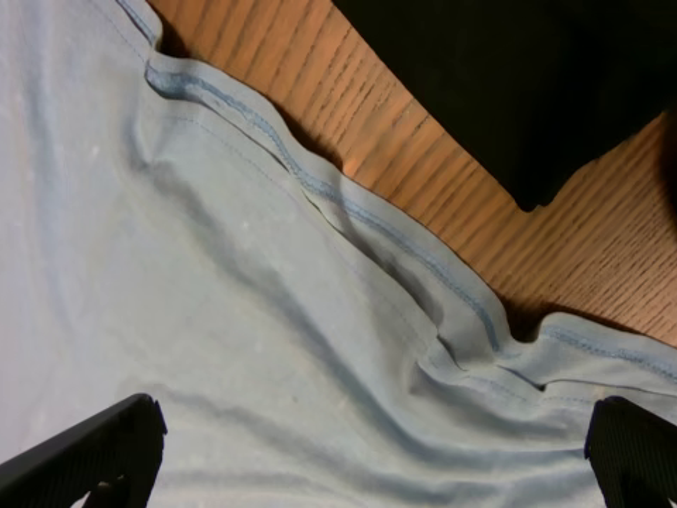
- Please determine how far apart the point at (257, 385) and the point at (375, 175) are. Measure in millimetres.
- I get 136mm.
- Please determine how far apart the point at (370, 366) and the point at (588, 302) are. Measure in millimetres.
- I get 109mm.
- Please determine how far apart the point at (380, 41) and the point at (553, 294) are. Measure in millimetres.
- I get 132mm.
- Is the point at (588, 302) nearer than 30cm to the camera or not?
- yes
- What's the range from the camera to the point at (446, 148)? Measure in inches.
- It's about 7.6in away.
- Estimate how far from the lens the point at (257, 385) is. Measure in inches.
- I'd say 10.2in.
